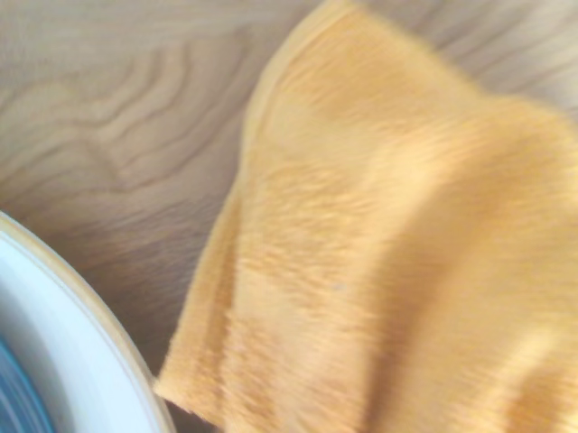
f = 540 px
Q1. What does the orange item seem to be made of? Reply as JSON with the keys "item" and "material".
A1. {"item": "orange cloth", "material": "soft, fluffy fabric"}

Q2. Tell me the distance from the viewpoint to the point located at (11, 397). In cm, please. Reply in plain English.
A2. The range from the camera to the point located at (11, 397) is 17.0 cm.

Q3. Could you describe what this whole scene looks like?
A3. A fluffy yellow-orange cloth lies loosely folded on a surface with a wood-grain pattern. At the lower left, part of a round white dish with a tan rim is visible, with something blue inside it. The picture is a little blurry.

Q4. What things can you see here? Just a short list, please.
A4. An orange cloth, a white dish with a tan rim, something blue in the dish, a wood-grain surface

